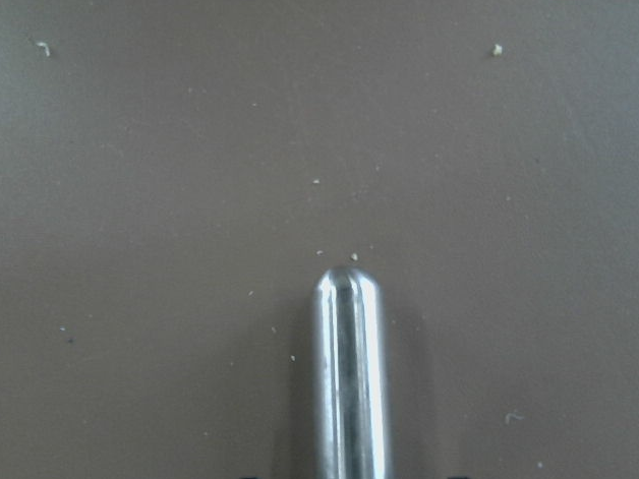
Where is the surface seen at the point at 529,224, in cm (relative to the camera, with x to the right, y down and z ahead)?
(7.4, -0.5, 16.7)

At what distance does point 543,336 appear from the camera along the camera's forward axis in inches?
6.30

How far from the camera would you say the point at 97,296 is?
16.9cm

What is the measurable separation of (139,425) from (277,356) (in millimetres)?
52

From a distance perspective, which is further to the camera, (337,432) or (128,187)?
(128,187)

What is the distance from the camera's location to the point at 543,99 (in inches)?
6.91

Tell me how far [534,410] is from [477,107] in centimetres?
10.8

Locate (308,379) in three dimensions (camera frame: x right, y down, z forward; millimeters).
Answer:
(-4, 48, 161)

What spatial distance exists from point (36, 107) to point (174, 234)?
7.7 cm

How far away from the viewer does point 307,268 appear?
16.8 cm

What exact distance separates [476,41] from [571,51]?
0.035m

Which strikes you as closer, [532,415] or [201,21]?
[532,415]

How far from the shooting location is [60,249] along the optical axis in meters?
0.173

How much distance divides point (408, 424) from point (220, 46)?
15.6 centimetres

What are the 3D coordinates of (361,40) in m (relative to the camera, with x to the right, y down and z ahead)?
(0.016, -0.077, 0.183)

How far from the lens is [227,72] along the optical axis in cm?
18.4

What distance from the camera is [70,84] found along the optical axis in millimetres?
186

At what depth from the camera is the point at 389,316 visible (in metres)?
0.164

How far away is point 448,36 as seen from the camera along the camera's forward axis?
182 mm

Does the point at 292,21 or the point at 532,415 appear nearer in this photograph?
the point at 532,415

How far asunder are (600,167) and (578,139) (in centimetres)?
1.3
